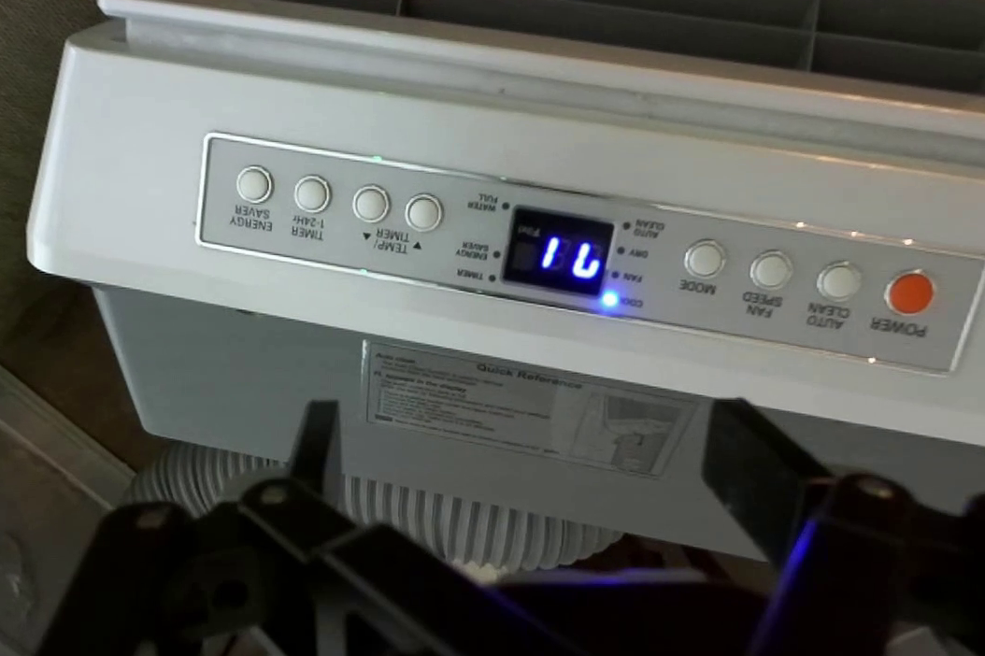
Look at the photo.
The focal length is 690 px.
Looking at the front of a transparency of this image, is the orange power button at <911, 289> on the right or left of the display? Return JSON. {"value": "right"}
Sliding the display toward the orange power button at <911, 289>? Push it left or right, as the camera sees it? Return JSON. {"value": "right"}
